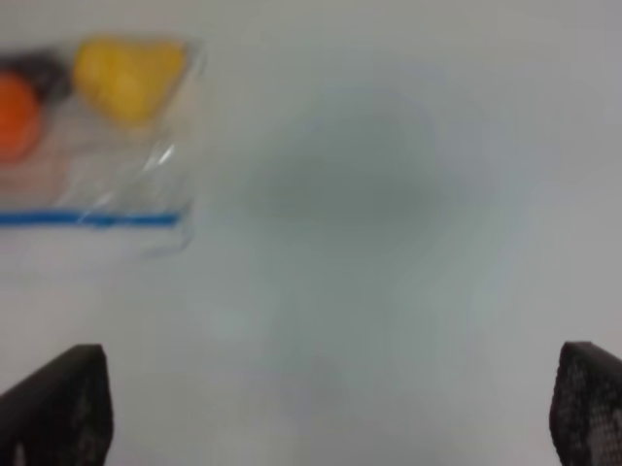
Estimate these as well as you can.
How far away from the viewer does the spot at (188, 324) sit? No need to be exact. Reply in plain English.
Close to 40 centimeters.
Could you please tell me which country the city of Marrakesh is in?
Marrakesh is in Morocco.
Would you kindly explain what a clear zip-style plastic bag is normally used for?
It is normally used for storing small items or food and keeping them together.
What is the distance between the camera and the bag at (92, 146)? No need to be exact. Reply in plain English.
Around 49 centimeters.
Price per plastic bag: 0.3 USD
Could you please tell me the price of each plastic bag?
0.3 USD
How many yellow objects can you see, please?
There is one yellow object.
How far away from the viewer does the spot at (556, 32) sit? No need to be exact. Reply in plain English.
49 centimeters or so.
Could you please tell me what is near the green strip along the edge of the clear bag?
The strip is actually blue.
